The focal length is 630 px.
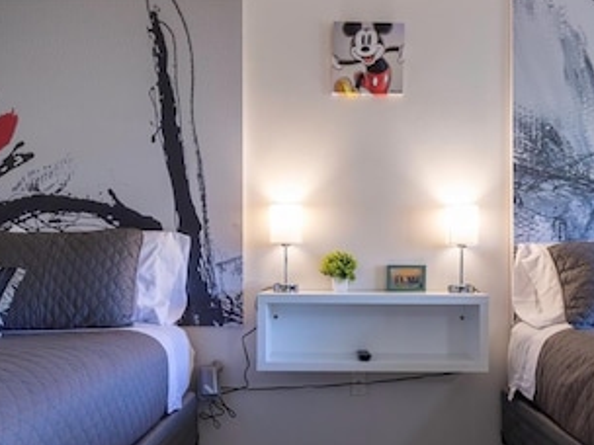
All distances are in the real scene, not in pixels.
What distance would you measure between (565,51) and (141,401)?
2.29 metres

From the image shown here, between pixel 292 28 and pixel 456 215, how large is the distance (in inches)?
43.5

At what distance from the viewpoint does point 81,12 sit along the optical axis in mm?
2891

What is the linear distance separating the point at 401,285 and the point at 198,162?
3.43 ft

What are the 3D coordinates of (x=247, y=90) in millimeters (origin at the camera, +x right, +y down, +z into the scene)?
(-215, -579, 2855)

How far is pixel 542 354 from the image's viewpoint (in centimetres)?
227

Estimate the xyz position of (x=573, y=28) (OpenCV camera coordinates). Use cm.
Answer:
(123, -86, 278)

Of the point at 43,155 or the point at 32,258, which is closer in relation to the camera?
the point at 32,258

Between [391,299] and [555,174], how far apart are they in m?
0.96

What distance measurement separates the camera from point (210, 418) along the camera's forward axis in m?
2.72

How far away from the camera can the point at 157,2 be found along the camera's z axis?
9.41ft

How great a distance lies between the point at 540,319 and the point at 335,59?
4.68 feet

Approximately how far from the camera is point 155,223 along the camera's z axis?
9.20 ft

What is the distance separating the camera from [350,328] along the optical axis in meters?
2.76

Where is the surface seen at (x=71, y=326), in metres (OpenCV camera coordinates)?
(-0.81, 0.38, 2.29)

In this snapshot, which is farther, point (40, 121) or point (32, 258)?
point (40, 121)

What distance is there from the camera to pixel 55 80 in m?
2.88

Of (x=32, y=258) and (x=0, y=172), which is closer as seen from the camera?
(x=32, y=258)

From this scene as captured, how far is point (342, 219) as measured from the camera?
9.20 feet

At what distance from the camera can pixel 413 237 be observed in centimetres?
278

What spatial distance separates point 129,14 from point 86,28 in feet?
0.65
